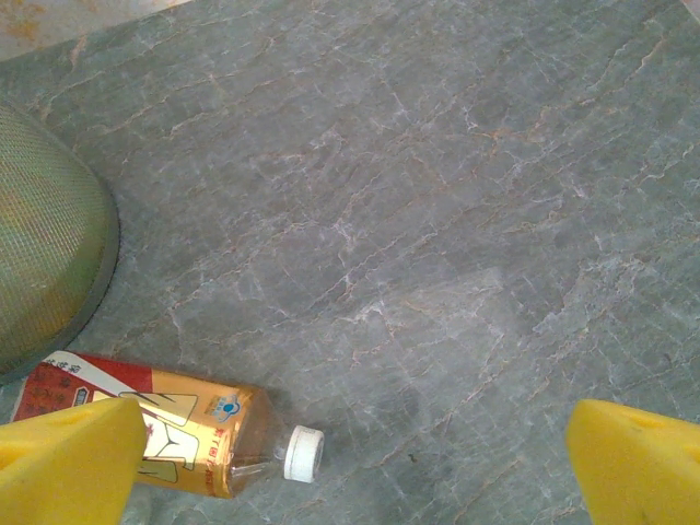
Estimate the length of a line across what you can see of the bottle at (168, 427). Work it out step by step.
Actual size ≈ 6.2 cm
Endpoints: (158, 484), (178, 375)
Apparent size = √((178 - 158)² + (484 - 375)²) = 111 px
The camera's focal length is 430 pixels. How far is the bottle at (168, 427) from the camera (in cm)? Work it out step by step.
Distance from the camera = focal length · actual size / apparent size = 430 · 6.2 / 111 = 24.0 cm
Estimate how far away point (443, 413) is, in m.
0.29
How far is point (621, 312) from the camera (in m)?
0.30
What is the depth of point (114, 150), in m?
0.39
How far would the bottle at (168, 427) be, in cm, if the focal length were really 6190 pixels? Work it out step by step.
Distance from the camera = focal length · actual size / apparent size = 6190 · 6.2 / 111 = 345.7 cm
